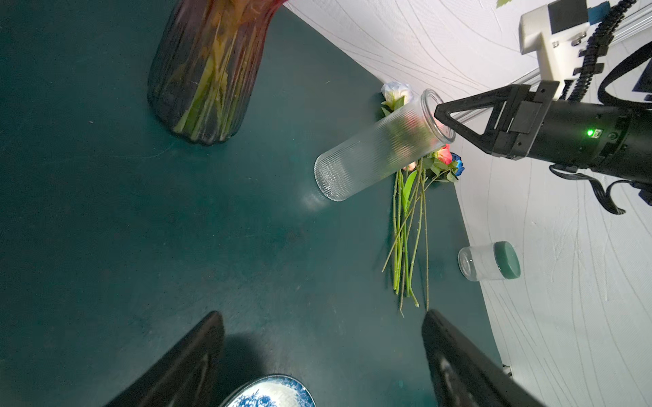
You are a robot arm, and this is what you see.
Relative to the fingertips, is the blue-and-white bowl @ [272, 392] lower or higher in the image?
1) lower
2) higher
1) lower
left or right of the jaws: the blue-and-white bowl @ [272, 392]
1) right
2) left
2) left
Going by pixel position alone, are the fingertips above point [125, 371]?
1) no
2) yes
2) yes
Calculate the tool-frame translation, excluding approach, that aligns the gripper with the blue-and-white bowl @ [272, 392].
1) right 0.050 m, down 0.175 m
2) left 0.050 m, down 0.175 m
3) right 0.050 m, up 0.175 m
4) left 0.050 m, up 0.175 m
2) left 0.050 m, down 0.175 m
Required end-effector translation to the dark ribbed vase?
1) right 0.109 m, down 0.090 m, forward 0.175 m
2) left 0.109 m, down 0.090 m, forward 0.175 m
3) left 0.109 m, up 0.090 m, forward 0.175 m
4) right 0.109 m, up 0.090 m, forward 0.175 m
3) left 0.109 m, up 0.090 m, forward 0.175 m
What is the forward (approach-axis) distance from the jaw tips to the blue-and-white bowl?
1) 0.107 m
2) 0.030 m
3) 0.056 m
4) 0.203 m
3) 0.056 m
